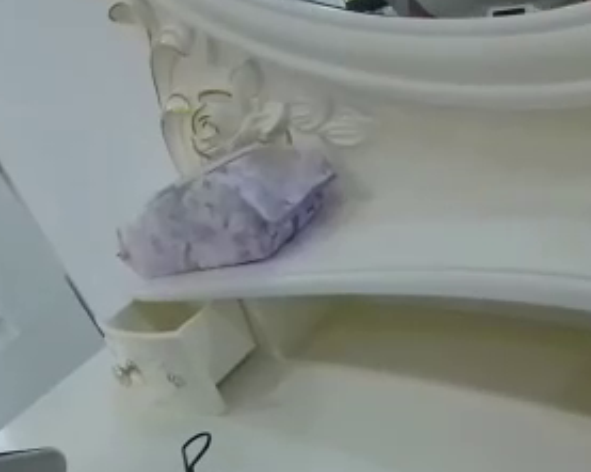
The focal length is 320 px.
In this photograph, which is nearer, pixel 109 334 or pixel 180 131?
pixel 109 334

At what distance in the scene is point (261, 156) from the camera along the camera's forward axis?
0.231 meters

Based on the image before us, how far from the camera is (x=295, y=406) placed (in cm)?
20.3

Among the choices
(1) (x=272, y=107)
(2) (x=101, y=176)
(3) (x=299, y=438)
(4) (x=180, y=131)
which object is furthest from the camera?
(2) (x=101, y=176)

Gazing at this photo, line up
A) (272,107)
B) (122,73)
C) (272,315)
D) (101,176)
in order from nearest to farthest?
(272,315) < (272,107) < (122,73) < (101,176)

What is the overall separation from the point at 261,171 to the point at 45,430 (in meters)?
0.343

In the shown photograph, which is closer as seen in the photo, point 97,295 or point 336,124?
point 336,124

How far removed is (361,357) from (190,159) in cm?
25.7

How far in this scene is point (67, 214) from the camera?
0.679m

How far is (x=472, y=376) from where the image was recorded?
194 mm

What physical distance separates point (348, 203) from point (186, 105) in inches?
7.15

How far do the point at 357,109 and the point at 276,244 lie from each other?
0.117 m

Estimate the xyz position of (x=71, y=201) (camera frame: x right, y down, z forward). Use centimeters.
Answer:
(-48.4, -11.1, 63.3)

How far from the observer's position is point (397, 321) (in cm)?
26.6

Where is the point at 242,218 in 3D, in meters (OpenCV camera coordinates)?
(-0.031, -0.011, 0.198)

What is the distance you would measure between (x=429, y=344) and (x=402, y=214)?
9.1 cm

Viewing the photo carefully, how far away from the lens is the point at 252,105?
287mm

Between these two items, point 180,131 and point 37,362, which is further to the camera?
point 37,362

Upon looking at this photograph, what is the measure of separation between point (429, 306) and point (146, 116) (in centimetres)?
38.1

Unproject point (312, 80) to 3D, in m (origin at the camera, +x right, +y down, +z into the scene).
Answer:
(0.016, -0.112, 0.249)

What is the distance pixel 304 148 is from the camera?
0.837 ft

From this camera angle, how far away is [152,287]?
26.1cm

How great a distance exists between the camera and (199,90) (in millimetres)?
303
